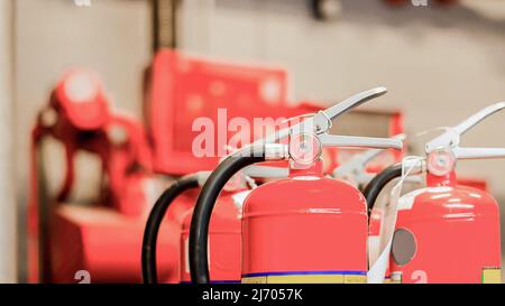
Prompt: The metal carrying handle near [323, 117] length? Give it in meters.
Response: 0.18 m

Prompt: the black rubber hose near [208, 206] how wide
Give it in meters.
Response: 0.02 m

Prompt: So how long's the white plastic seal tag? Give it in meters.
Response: 0.16 m

